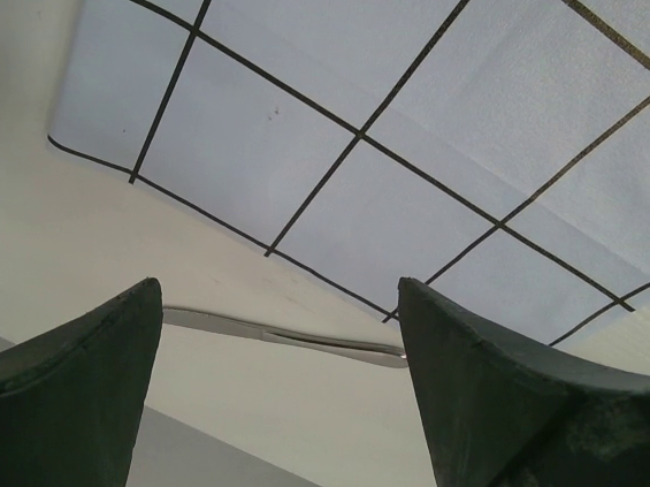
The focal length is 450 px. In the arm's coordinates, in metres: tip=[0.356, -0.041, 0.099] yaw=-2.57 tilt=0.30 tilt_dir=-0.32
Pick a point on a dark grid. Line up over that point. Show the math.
Dark grid: at (193, 28)
Spot straight below the gripper: (313, 167)
Gap right in the image ≈ -0.052 m
Gap up in the image ≈ 0.062 m
Image right, in the arm's axes = (cos(yaw), sin(yaw)) = (cos(-2.57), sin(-2.57)) = (-0.841, -0.541)
Image up, in the arm's axes = (-sin(yaw), cos(yaw)) = (0.541, -0.841)
Move = gap right · image right + gap up · image up = -0.052 · (-0.841, -0.541) + 0.062 · (0.541, -0.841) = (0.077, -0.024) m
New position = tip + move = (0.356, -0.041) + (0.077, -0.024) = (0.433, -0.065) m
Length of the move = √(0.077² + (-0.024)²) = 0.081 m
Lined up to begin with (within 0.02 m)? 0.081 ≥ 0.02, so no
